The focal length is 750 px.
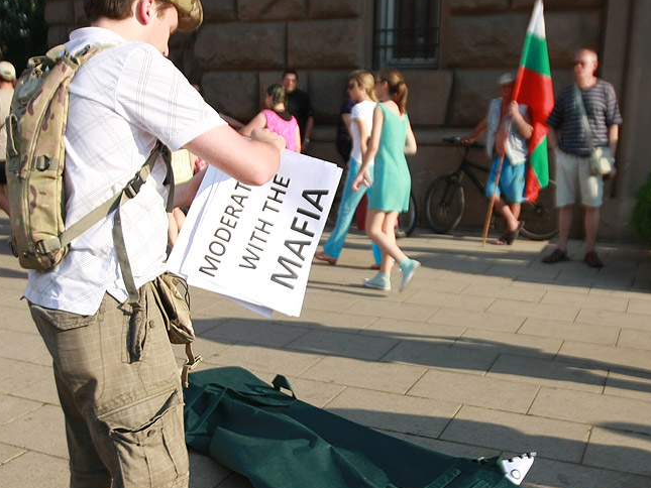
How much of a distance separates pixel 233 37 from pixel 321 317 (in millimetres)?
6033

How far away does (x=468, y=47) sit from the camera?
936 cm

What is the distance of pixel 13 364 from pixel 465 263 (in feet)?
15.3

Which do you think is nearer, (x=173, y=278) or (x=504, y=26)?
(x=173, y=278)

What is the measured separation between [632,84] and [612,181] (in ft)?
3.64

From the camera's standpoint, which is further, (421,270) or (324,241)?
(324,241)

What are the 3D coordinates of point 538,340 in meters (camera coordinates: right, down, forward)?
(1.49, 0.68, 5.22)

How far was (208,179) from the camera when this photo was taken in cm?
226

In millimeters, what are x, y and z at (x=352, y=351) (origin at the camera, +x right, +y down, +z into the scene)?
(181, 715, 4973)

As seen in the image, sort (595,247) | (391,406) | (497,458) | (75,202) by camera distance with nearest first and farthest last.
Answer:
1. (75,202)
2. (497,458)
3. (391,406)
4. (595,247)

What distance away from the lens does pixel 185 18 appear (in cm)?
208

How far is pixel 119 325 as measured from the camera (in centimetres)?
186

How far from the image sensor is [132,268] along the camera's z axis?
186 cm

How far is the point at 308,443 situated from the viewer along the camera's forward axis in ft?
10.4

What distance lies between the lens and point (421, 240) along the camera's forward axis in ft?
30.1

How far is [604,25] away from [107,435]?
827 centimetres

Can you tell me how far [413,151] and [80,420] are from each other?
17.4ft

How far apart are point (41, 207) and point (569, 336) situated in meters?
4.36

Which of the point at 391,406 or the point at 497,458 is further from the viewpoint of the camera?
the point at 391,406

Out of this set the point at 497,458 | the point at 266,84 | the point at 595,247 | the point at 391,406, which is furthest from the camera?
the point at 266,84

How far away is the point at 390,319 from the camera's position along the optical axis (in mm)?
5773

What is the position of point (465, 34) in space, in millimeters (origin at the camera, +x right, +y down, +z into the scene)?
(1714, -2547, 9353)

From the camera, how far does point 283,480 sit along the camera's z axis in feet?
9.74
